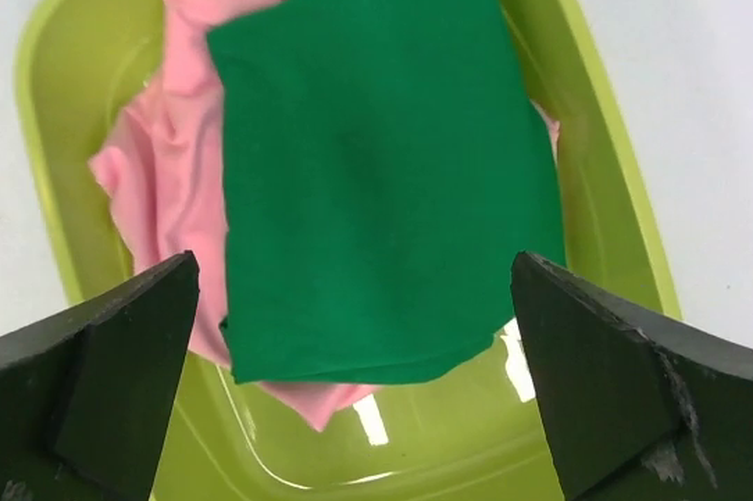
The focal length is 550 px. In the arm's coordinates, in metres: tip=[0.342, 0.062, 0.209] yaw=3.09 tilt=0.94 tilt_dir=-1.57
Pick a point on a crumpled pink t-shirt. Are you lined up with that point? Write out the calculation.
Crumpled pink t-shirt: pixel (164, 164)
Spot straight below the gripper: (376, 246)
Offset right in the picture ≈ -0.120 m
Offset up in the picture ≈ 0.046 m
Picture right, in the arm's axes = (cos(yaw), sin(yaw)) = (cos(3.09), sin(3.09)) = (-0.999, 0.052)
Picture up, in the arm's axes = (-sin(yaw), cos(yaw)) = (-0.052, -0.999)
Move = offset right * picture right + offset up * picture up = -0.120 * (-0.999, 0.052) + 0.046 * (-0.052, -0.999) = (0.117, -0.052) m
Goal = tip + move = (0.342, 0.062) + (0.117, -0.052) = (0.459, 0.010) m
Length of the move = sqrt(0.117^2 + (-0.052)^2) = 0.128 m
Lined up (within 0.02 m)? 0.128 >= 0.02, so no
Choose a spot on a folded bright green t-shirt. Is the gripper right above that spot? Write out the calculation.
Folded bright green t-shirt: pixel (379, 158)
Spot straight below the gripper: (376, 246)
Offset right in the picture ≈ 0.003 m
Offset up in the picture ≈ 0.044 m
Picture right, in the arm's axes = (cos(yaw), sin(yaw)) = (cos(3.09), sin(3.09)) = (-0.999, 0.052)
Picture up, in the arm's axes = (-sin(yaw), cos(yaw)) = (-0.052, -0.999)
Move = offset right * picture right + offset up * picture up = 0.003 * (-0.999, 0.052) + 0.044 * (-0.052, -0.999) = (-0.005, -0.044) m
Goal = tip + move = (0.342, 0.062) + (-0.005, -0.044) = (0.337, 0.018) m
Length of the move = sqrt((-0.005)^2 + (-0.044)^2) = 0.044 m
Lined up (within 0.02 m)? 0.044 >= 0.02, so no
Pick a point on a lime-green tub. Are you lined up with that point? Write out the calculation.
Lime-green tub: pixel (60, 46)
Spot straight below the gripper: (376, 246)
Offset right in the picture ≈ -0.162 m
Offset up in the picture ≈ 0.105 m
Picture right, in the arm's axes = (cos(yaw), sin(yaw)) = (cos(3.09), sin(3.09)) = (-0.999, 0.052)
Picture up, in the arm's axes = (-sin(yaw), cos(yaw)) = (-0.052, -0.999)
Move = offset right * picture right + offset up * picture up = -0.162 * (-0.999, 0.052) + 0.105 * (-0.052, -0.999) = (0.156, -0.113) m
Goal = tip + move = (0.342, 0.062) + (0.156, -0.113) = (0.498, -0.051) m
Length of the move = sqrt(0.156^2 + (-0.113)^2) = 0.193 m
Lined up (within 0.02 m)? 0.193 >= 0.02, so no
